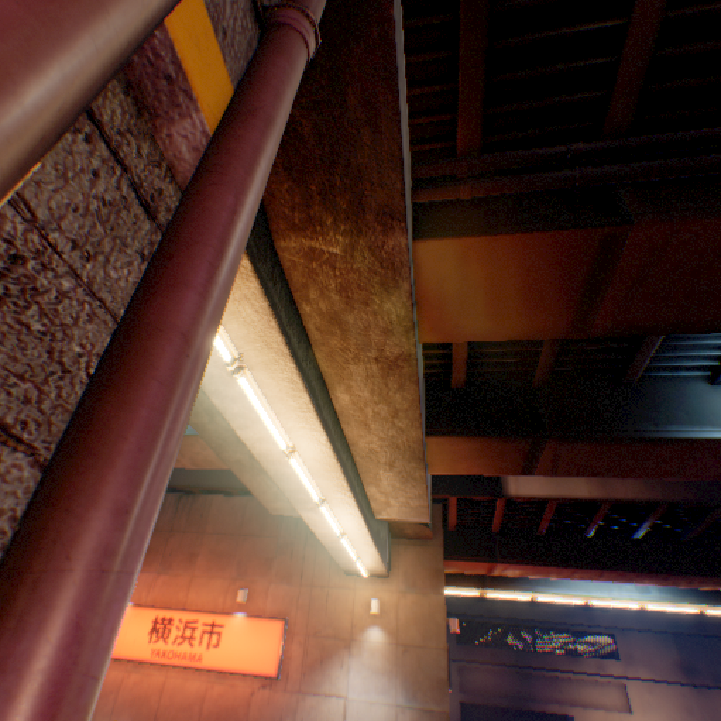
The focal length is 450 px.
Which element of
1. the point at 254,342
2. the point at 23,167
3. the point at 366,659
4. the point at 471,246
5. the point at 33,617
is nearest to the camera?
the point at 23,167

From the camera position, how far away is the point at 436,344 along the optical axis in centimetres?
999

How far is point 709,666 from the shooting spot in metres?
32.8

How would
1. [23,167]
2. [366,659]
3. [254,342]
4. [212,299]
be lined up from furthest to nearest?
1. [366,659]
2. [254,342]
3. [212,299]
4. [23,167]

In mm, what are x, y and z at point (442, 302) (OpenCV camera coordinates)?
(1166, -842, 6577)

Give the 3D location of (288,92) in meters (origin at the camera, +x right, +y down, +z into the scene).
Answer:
(-0.27, -0.99, 1.63)

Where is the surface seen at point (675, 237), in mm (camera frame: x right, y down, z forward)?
(3656, -1439, 5448)

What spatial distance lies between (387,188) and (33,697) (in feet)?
14.3

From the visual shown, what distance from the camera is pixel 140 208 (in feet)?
4.36

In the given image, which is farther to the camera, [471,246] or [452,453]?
[452,453]

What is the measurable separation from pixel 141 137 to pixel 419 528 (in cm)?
1598

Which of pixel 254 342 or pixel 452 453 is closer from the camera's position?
pixel 254 342

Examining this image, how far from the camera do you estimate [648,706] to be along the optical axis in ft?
105

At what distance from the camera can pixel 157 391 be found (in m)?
0.83

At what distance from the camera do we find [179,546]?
17.1m

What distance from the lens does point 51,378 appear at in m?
1.00

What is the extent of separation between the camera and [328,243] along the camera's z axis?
4743mm

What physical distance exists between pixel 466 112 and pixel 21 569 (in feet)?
20.7

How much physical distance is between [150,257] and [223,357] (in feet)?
13.9

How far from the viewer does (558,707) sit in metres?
32.4

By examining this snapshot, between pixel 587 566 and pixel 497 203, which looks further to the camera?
pixel 587 566

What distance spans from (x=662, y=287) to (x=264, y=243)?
5146 millimetres

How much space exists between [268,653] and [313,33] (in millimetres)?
16793
